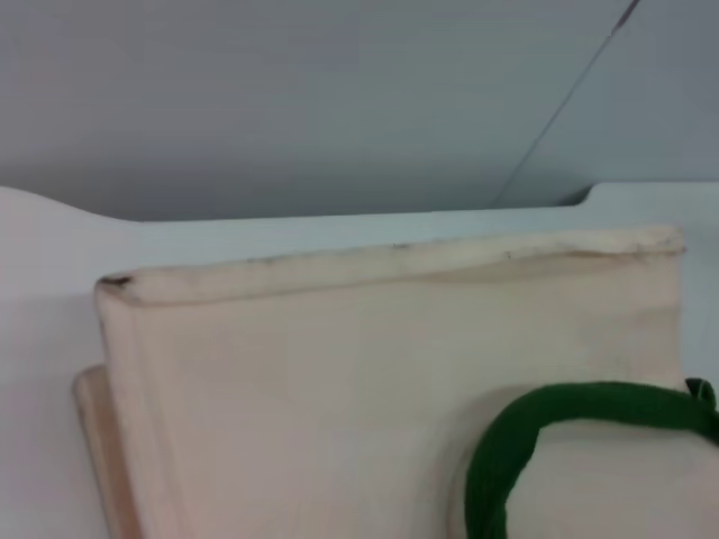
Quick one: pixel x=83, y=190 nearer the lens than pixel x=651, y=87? Yes.
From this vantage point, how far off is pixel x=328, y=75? 33 cm.
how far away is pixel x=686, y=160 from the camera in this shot 52 cm.
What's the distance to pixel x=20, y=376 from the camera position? 28 cm.
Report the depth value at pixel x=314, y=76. 33 cm.
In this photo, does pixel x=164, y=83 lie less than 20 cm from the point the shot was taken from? No.
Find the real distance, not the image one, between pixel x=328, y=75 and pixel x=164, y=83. 8 cm.
